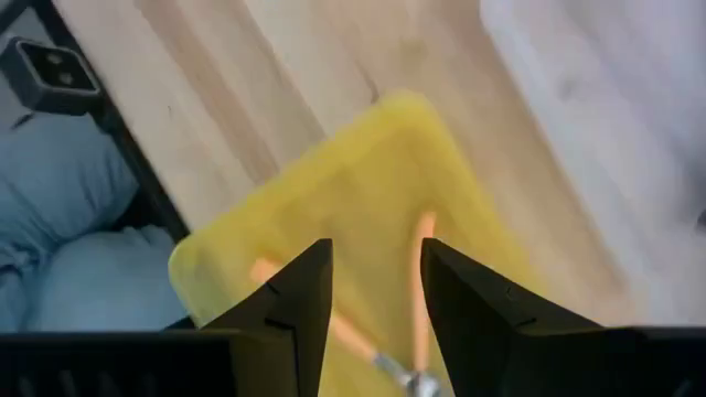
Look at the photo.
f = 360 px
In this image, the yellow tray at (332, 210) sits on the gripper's left.
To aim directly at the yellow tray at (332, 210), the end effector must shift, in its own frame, down.
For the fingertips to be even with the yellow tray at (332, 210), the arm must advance 143 mm.
